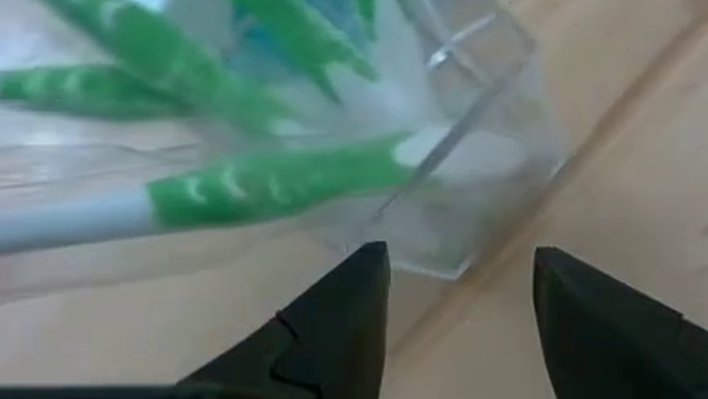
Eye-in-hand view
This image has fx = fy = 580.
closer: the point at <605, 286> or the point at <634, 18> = point at <605, 286>
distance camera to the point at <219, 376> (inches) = 2.5
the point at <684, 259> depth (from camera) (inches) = 6.0
